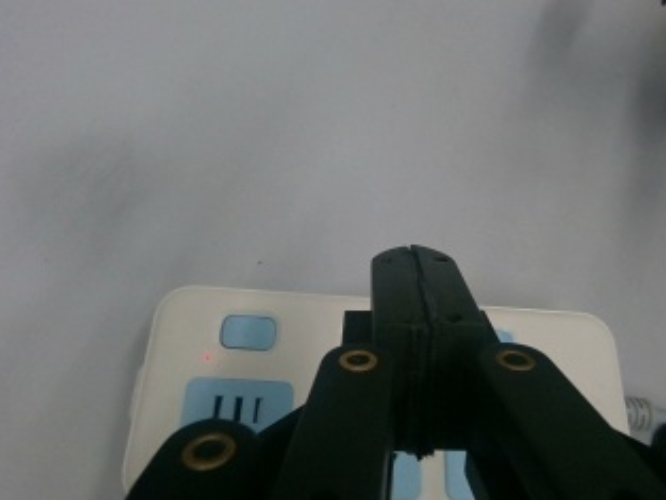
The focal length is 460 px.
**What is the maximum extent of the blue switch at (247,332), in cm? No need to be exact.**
Roughly 2 cm.

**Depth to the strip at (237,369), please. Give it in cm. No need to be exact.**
Roughly 15 cm.

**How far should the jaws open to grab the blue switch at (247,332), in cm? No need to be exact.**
Roughly 1 cm.

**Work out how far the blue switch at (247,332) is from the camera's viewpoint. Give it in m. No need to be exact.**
Roughly 0.16 m.

